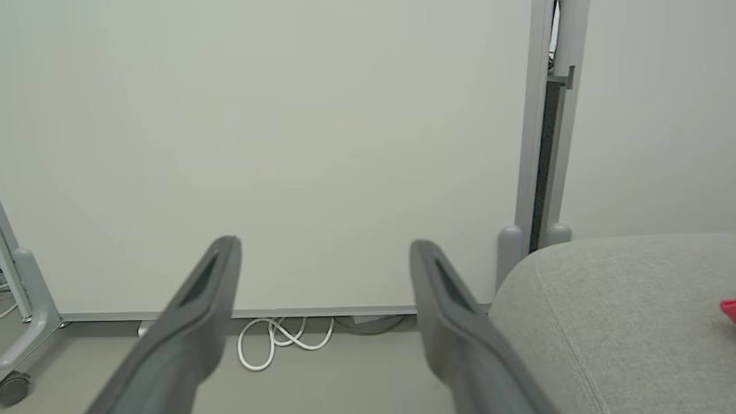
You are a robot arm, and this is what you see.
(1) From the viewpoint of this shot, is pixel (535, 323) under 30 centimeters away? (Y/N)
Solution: N
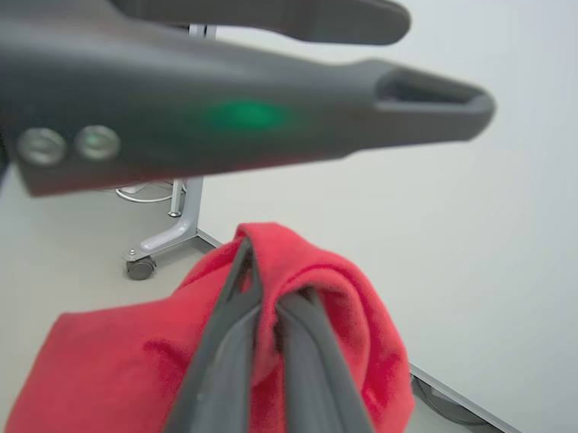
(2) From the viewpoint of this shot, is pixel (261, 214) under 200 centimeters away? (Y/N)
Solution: Y
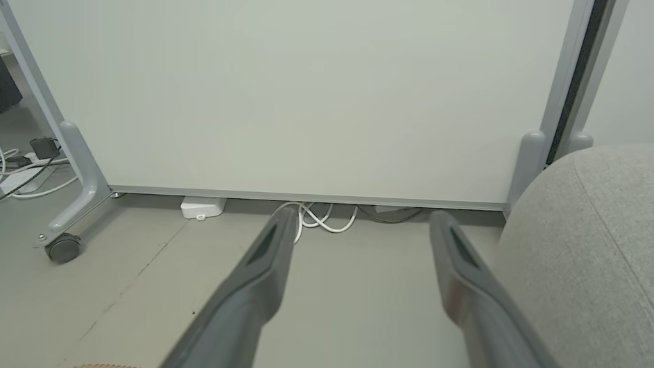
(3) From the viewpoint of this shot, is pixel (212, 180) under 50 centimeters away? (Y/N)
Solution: N
